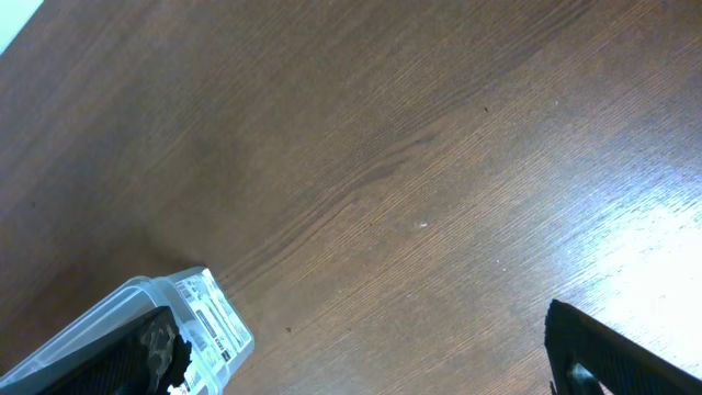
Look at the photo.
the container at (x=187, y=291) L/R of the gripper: left
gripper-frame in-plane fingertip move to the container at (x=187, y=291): left: 15.6 centimetres, down: 15.3 centimetres
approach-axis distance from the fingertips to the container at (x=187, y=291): 19.9 centimetres
